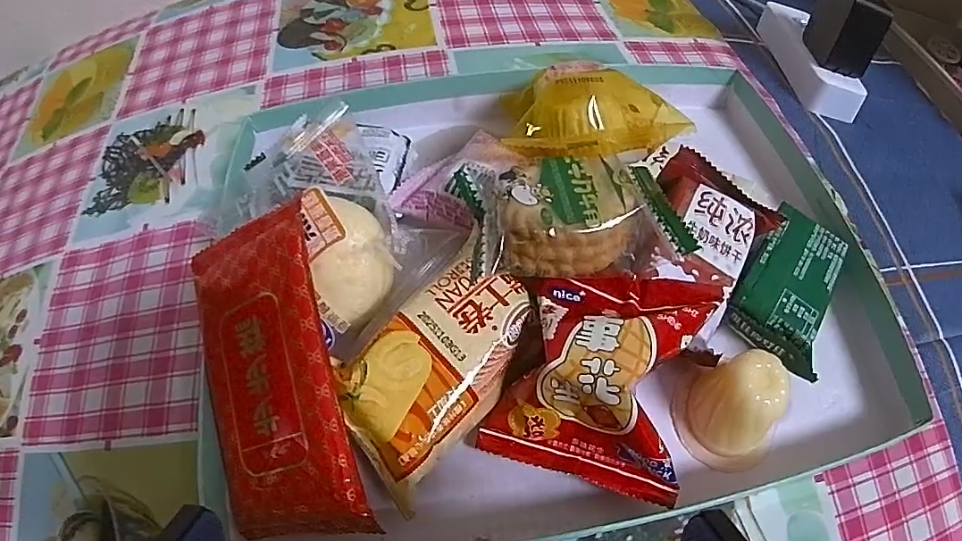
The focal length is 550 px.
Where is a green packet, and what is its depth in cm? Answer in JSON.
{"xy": [791, 279], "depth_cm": 20.0}
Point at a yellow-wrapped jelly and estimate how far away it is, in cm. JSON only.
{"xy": [581, 114], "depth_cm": 20.1}
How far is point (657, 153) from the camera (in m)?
0.199
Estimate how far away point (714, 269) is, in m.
0.197
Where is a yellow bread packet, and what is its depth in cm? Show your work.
Position in the image: (430, 391)
Edge pixels: (364, 450), (506, 276)
Size in the image = √((506 − 364)² + (450 − 276)²) = 225 px
Physical size ≈ 7.7 cm
Distance = focal length × physical size / size in the image = 550 × 7.7 / 225 = 18.8 cm
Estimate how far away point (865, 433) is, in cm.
19.2
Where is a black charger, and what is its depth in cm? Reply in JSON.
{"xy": [836, 56], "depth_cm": 26.3}
